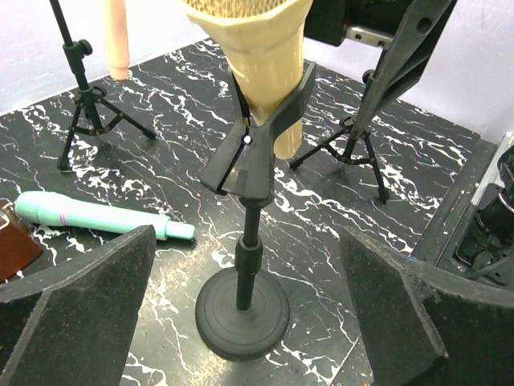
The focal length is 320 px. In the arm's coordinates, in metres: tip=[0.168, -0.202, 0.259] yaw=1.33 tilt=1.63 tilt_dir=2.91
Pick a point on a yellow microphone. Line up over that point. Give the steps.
Yellow microphone: at (258, 34)
Spot straight below the gripper: (230, 372)
Error right in the picture ≈ -0.003 m
Error up in the picture ≈ 0.012 m
Picture right, in the arm's axes = (cos(yaw), sin(yaw)) = (cos(1.33), sin(1.33)) = (0.238, 0.971)
Picture up, in the arm's axes = (-sin(yaw), cos(yaw)) = (-0.971, 0.238)
Move = error right · picture right + error up · picture up = -0.003 · (0.238, 0.971) + 0.012 · (-0.971, 0.238) = (-0.012, 0.000) m
New position = tip + move = (0.168, -0.202) + (-0.012, 0.000) = (0.156, -0.202) m
Length of the move = √((-0.012)² + 0.000²) = 0.012 m
Lined up already (within 0.02 m)? 0.012 < 0.02, so yes
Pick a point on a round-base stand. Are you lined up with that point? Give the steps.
Round-base stand: at (238, 335)
Spot straight below the gripper: (230, 372)
Error right in the picture ≈ 0.006 m
Error up in the picture ≈ 0.032 m
Picture right, in the arm's axes = (cos(yaw), sin(yaw)) = (cos(1.33), sin(1.33)) = (0.238, 0.971)
Picture up, in the arm's axes = (-sin(yaw), cos(yaw)) = (-0.971, 0.238)
Move = error right · picture right + error up · picture up = 0.006 · (0.238, 0.971) + 0.032 · (-0.971, 0.238) = (-0.030, 0.013) m
New position = tip + move = (0.168, -0.202) + (-0.030, 0.013) = (0.138, -0.189) m
Length of the move = √((-0.030)² + 0.013²) = 0.033 m
Lined up (within 0.02 m)? 0.033 ≥ 0.02, so no
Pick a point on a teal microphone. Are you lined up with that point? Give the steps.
Teal microphone: at (45, 208)
Spot straight below the gripper: (230, 372)
Error right in the picture ≈ -0.250 m
Error up in the picture ≈ 0.173 m
Picture right, in the arm's axes = (cos(yaw), sin(yaw)) = (cos(1.33), sin(1.33)) = (0.238, 0.971)
Picture up, in the arm's axes = (-sin(yaw), cos(yaw)) = (-0.971, 0.238)
Move = error right · picture right + error up · picture up = -0.250 · (0.238, 0.971) + 0.173 · (-0.971, 0.238) = (-0.227, -0.202) m
New position = tip + move = (0.168, -0.202) + (-0.227, -0.202) = (-0.059, -0.404) m
Length of the move = √((-0.227)² + (-0.202)²) = 0.304 m
Lined up (within 0.02 m)? 0.304 ≥ 0.02, so no
